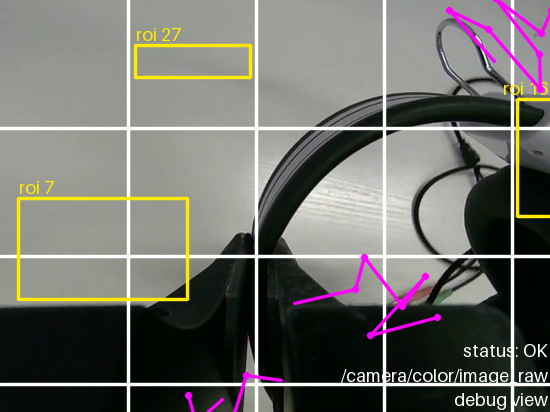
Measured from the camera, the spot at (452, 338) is 3 centimetres away.
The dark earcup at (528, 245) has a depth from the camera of 16 centimetres.
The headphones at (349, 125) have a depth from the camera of 11 centimetres.
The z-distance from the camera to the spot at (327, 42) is 37 centimetres.
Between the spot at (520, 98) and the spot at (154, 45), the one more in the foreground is the spot at (520, 98).
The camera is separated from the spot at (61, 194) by 30 centimetres.
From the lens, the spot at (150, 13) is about 34 centimetres away.
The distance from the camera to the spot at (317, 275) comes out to 32 centimetres.
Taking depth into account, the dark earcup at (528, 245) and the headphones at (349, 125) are 10 centimetres apart.
